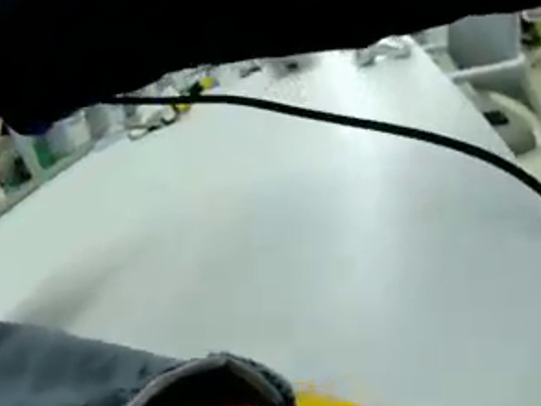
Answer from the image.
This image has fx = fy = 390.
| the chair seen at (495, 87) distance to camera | 71.6 cm. |
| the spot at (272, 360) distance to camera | 14.4 cm. |
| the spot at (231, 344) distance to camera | 16.2 cm. |
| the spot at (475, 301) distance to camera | 13.0 cm. |
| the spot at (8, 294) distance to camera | 33.4 cm. |
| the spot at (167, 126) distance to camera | 97.5 cm. |
